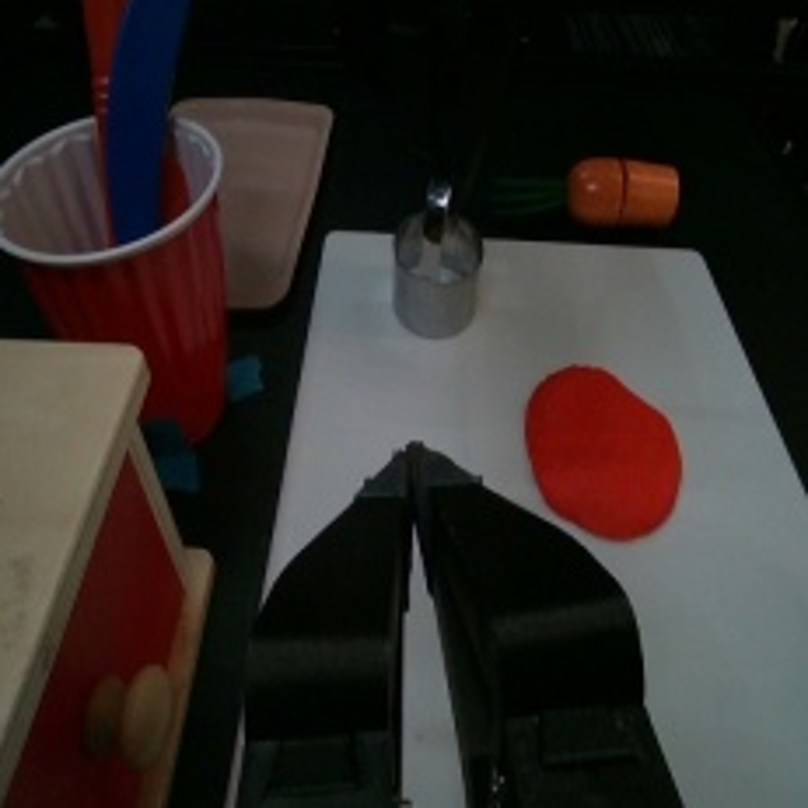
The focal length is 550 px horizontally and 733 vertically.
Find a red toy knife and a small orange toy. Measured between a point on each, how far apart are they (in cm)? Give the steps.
Red toy knife: pixel (99, 8), depth ~ 24.7 cm
Small orange toy: pixel (624, 190), depth ~ 38.1 cm
Difference in the image plane ~ 29.6 cm
Depth difference = 38.1 - 24.7 = 13.4 cm
Distance = sqrt(difference in the image plane**2 + depth difference**2) = sqrt(29.6**2 + 13.4**2) = 32.5 cm
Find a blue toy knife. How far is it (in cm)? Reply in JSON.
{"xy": [148, 92], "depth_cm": 24.5}
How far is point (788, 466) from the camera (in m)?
0.286
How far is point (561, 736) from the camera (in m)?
0.069
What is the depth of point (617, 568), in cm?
25.4
